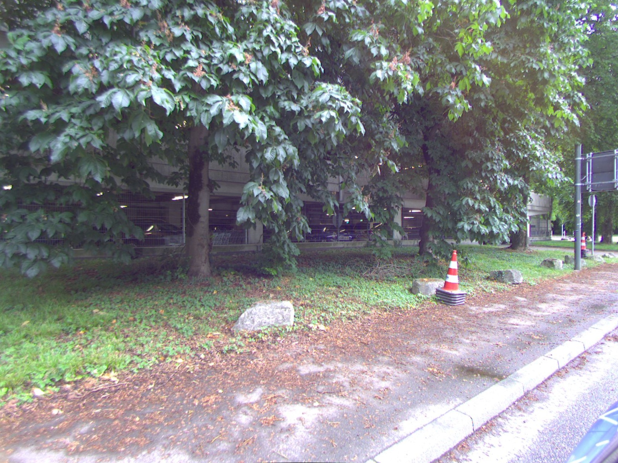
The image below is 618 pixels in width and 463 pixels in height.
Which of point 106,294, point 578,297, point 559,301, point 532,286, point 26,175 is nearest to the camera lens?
point 26,175

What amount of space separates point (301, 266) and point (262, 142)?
6212 mm

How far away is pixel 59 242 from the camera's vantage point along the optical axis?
458 centimetres

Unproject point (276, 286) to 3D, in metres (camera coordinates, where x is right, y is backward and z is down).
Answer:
(-0.61, -7.08, 0.98)

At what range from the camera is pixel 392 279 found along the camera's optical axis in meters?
8.78

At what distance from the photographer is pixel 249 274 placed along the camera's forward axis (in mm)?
7645

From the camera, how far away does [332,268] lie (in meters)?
9.83

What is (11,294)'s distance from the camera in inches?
204

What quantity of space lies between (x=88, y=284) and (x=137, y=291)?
796 millimetres

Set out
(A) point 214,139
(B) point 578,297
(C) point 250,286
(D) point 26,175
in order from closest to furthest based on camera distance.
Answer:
(A) point 214,139 < (D) point 26,175 < (C) point 250,286 < (B) point 578,297

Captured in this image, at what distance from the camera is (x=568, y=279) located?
10550 millimetres

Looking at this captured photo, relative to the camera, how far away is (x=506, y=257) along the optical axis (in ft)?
49.2

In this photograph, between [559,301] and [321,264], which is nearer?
[559,301]

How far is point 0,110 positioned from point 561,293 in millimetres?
9650

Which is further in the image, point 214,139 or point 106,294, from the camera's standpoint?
point 106,294

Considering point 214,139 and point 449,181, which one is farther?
point 449,181

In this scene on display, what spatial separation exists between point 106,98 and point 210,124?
0.78m

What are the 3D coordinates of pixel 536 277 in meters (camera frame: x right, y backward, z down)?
(6.02, -10.24, 1.18)

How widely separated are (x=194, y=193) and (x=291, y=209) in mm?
1818

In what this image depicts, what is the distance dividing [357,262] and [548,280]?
5.07 meters

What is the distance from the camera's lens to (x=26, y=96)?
342cm

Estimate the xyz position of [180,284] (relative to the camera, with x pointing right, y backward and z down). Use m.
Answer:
(-2.15, -6.39, 0.86)

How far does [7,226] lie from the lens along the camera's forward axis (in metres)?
4.28
